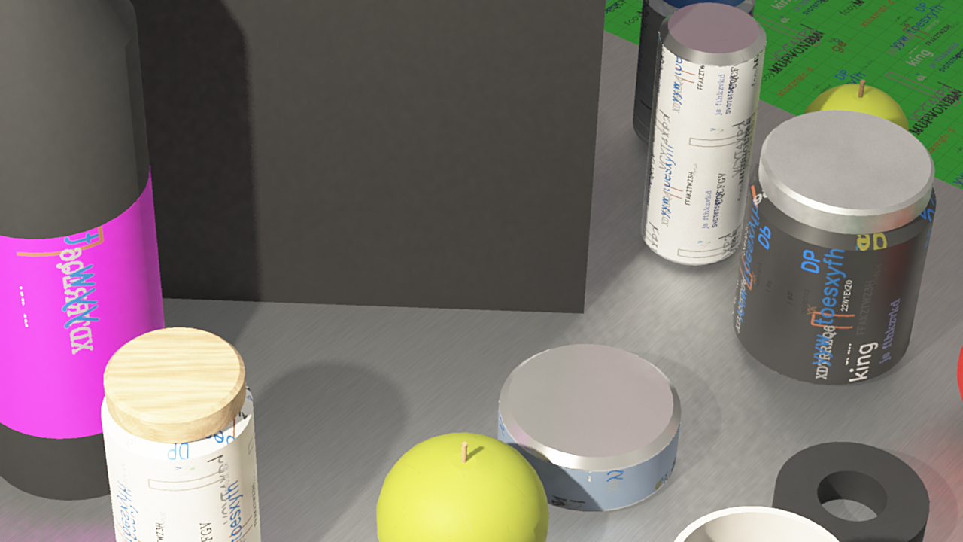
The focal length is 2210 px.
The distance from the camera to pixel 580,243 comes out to 1096 mm.
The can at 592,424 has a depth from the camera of 1013 mm.
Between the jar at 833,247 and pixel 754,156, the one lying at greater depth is pixel 754,156.
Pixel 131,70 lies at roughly 903 mm from the camera.
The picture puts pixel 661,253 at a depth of 1155 mm.
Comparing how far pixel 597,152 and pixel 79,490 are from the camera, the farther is pixel 597,152.
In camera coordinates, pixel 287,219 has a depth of 1092 mm.
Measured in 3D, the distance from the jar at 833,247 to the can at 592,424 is 140 mm.
